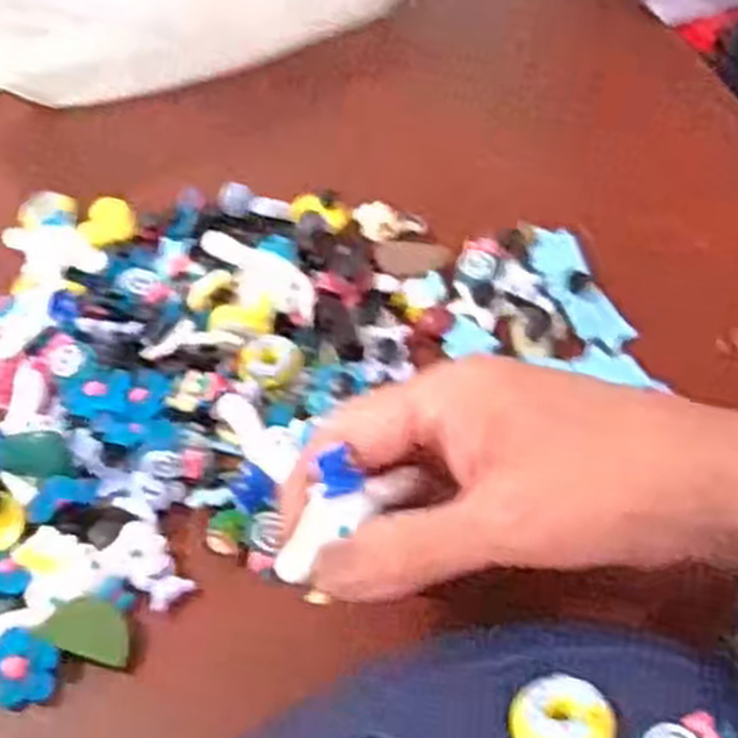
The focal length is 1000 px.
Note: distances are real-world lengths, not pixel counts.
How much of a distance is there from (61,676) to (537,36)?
374 mm

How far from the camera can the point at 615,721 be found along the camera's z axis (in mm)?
238

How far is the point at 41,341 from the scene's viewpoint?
1.331ft

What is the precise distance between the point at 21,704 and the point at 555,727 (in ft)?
0.593

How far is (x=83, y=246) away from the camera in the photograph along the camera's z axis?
1.439ft

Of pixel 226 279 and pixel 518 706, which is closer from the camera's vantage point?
pixel 518 706

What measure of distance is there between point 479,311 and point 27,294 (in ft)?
0.618

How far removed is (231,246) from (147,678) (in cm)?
17.5

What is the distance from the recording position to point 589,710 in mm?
239

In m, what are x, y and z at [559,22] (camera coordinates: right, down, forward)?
(0.097, -0.176, 0.518)

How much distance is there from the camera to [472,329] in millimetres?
400

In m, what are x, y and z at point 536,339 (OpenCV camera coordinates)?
(0.066, -0.011, 0.396)

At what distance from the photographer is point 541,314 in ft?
1.286

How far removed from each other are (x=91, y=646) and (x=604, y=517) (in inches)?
6.91

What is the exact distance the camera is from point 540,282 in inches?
16.06

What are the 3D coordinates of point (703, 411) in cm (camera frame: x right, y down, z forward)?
(8.8, 1.1, 26.1)

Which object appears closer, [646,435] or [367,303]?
[646,435]

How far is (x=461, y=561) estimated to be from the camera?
0.267 m

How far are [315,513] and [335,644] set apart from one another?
0.267ft

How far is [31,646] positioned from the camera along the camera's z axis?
327 mm
